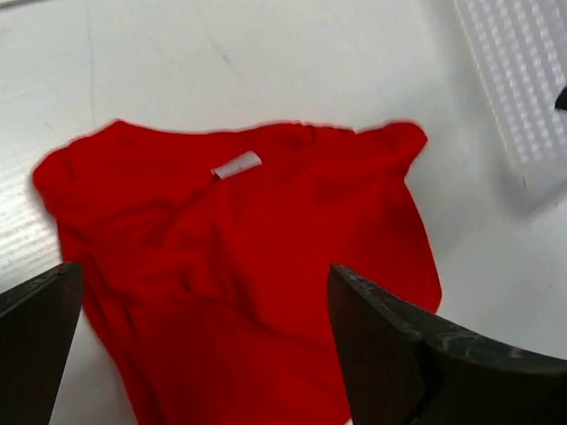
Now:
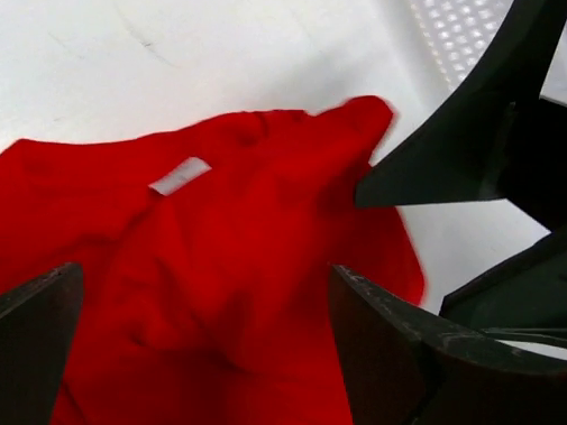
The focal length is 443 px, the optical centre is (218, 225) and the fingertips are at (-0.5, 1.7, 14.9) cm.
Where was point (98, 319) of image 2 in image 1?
[156, 263]
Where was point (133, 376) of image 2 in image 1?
[174, 313]
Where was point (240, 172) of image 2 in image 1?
[285, 167]
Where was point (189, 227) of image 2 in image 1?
[236, 204]
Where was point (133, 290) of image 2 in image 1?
[186, 246]
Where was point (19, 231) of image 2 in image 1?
[108, 189]
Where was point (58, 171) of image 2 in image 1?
[143, 148]
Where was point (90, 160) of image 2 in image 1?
[168, 144]
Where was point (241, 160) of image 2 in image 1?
[290, 160]
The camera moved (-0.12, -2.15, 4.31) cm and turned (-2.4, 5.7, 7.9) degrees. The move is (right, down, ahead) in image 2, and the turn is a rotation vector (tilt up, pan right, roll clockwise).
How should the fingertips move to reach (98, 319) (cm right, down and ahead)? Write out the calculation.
In image 1: (156, 263)
Lens distortion: small
Without the rotation = (156, 263) rotated by (2.4, -5.7, -7.9) degrees = (115, 256)
Parallax in y = 256 - 319 = -63 px
Pixels from centre = 256 - 225 = 31 px
Depth = (focal length * move down - pixels from centre * move ahead) / parallax = (443 * (-2.15) - 31 * 4.31) / (-63) = (-952.45 - 133.61) / (-63) = -1086.06 / (-63) = 17.2 cm
Right of the camera = (x - centre x) * depth / focal length = (98 - 218) * 17.2 / 443 = -4.7 cm
Down from the camera = (y - centre y) * depth / focal length = (319 - 225) * 17.2 / 443 = 3.6 cm
From the fingertips = (right, down, depth) - fingertips = (-4.7, 3.6, 17.2) - (-0.5, 1.7, 14.9) = (-4.2, 1.9, 2.3) cm
If I closed now, would that point be between the fingertips? no
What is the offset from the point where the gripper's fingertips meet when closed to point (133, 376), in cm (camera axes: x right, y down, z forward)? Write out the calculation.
In image 1: (174, 313)
Lens distortion: small
Without the rotation = (174, 313) rotated by (2.4, -5.7, -7.9) degrees = (141, 303)
Parallax in y = 303 - 376 = -73 px
Pixels from centre = 303 - 225 = 78 px
Depth = (focal length * move down - pixels from centre * move ahead) / parallax = (443 * (-2.15) - 78 * 4.31) / (-73) = (-952.45 - 336.18) / (-73) = -1288.63 / (-73) = 17.7 cm
Right of the camera = (x - centre x) * depth / focal length = (133 - 218) * 17.7 / 443 = -3.4 cm
Down from the camera = (y - centre y) * depth / focal length = (376 - 225) * 17.7 / 443 = 6.0 cm
From the fingertips = (right, down, depth) - fingertips = (-3.4, 6.0, 17.7) - (-0.5, 1.7, 14.9) = (-2.9, 4.3, 2.8) cm
If I closed now, would that point be between the fingertips? no
